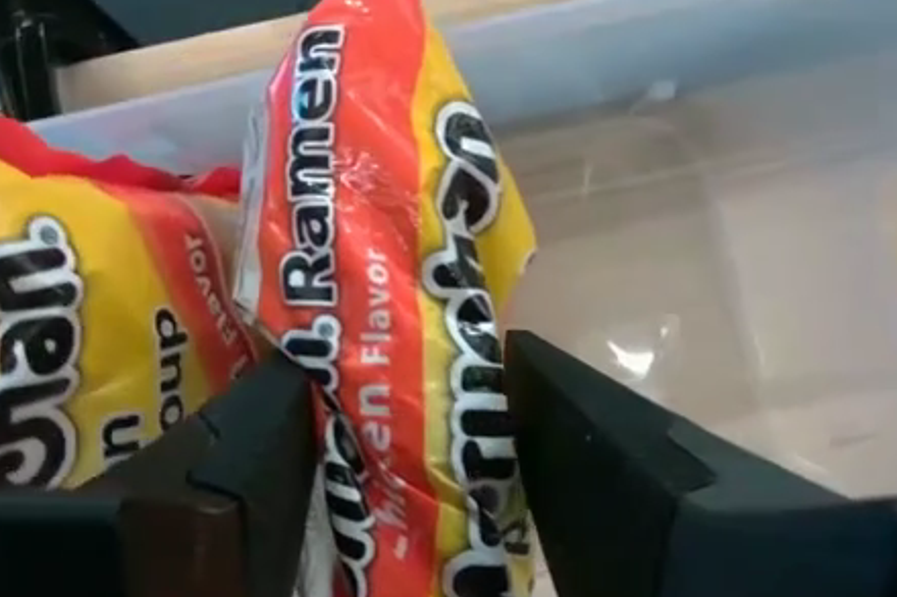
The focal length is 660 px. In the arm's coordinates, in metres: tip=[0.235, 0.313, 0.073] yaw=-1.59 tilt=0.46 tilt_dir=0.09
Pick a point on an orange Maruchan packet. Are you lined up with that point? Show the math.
Orange Maruchan packet: at (388, 261)
Spot straight below the gripper: (422, 361)
Gap right in the picture ≈ -0.005 m
Gap up in the picture ≈ 0.015 m
Picture right, in the arm's axes = (cos(yaw), sin(yaw)) = (cos(-1.59), sin(-1.59)) = (-0.019, -1.000)
Picture up, in the arm's axes = (-sin(yaw), cos(yaw)) = (1.000, -0.019)
Move = gap right × picture right + gap up × picture up = -0.005 × (-0.019, -1.000) + 0.015 × (1.000, -0.019) = (0.015, 0.005) m
Target = tip + move = (0.235, 0.313) + (0.015, 0.005) = (0.250, 0.318) m
Length of the move = √(0.015² + 0.005²) = 0.016 m
Lined up (within 0.02 m)? 0.016 < 0.02, so yes
